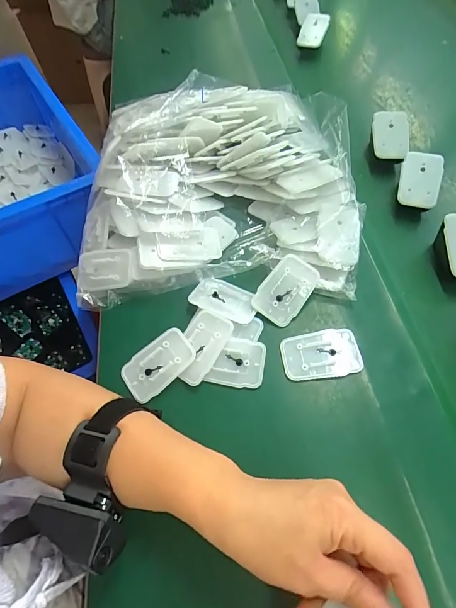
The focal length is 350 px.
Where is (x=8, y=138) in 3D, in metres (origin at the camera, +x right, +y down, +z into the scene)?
(-0.368, -0.277, 0.590)

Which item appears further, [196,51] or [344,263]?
[196,51]

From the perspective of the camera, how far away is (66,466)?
0.24 m

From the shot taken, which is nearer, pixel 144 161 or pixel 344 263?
pixel 344 263

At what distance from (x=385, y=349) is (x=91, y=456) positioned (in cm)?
25.8

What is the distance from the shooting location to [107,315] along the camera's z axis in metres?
0.38

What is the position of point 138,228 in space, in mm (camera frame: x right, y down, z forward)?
(-95, -80, 372)

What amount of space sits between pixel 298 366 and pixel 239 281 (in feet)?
0.36

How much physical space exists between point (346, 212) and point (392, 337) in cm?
13.3

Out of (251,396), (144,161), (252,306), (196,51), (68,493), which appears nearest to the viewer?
(68,493)

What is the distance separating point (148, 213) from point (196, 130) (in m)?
0.12

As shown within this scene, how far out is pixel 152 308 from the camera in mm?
369

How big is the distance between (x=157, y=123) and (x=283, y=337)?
0.934 feet

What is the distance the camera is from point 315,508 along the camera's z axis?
20.0 centimetres

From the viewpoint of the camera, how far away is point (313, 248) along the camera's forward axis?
35.4 cm

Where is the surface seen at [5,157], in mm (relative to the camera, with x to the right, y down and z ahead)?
(-357, -237, 565)

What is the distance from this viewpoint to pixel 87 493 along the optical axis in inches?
9.47

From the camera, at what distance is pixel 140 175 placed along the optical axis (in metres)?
0.38

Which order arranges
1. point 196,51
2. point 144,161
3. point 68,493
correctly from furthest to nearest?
point 196,51 → point 144,161 → point 68,493

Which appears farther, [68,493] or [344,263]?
[344,263]

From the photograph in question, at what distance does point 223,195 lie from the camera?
425 millimetres

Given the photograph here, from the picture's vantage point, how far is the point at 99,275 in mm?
374

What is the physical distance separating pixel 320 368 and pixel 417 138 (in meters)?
0.35
